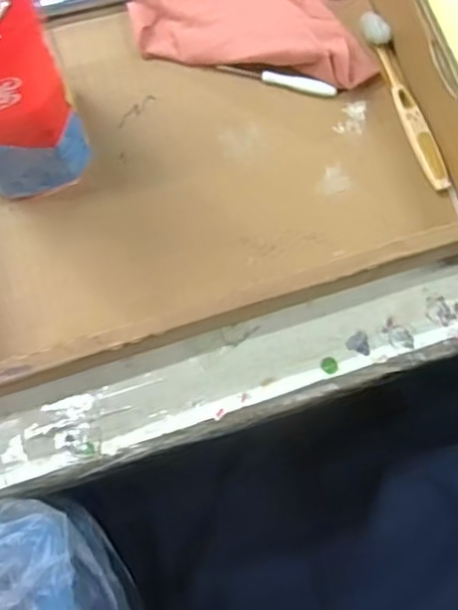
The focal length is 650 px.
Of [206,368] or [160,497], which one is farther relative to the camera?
[160,497]

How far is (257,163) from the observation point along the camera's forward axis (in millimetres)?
439

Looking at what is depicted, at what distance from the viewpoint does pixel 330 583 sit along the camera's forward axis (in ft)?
1.562

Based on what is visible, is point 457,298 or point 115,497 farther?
point 115,497

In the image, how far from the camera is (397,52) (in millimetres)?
452

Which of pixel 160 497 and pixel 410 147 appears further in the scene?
pixel 160 497

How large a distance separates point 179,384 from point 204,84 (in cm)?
20.7

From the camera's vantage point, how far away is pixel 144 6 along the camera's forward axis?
0.451m

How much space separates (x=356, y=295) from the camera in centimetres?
42.7

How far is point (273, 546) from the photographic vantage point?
20.01 inches

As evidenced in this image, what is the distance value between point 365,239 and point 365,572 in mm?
229

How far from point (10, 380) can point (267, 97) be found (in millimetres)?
253

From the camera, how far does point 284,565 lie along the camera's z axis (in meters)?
0.498

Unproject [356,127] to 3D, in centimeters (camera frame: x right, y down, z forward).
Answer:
(8.8, -12.4, 44.6)

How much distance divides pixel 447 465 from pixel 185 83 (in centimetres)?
32.7

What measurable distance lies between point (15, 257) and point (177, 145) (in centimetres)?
13.1

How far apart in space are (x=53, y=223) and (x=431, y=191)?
0.254 m

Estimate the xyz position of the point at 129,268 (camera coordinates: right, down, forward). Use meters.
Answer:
(-0.065, -0.024, 0.425)

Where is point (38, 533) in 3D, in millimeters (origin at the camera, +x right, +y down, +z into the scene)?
(-105, 125, 370)

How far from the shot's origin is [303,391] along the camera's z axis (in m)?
0.415

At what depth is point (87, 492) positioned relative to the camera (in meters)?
0.543
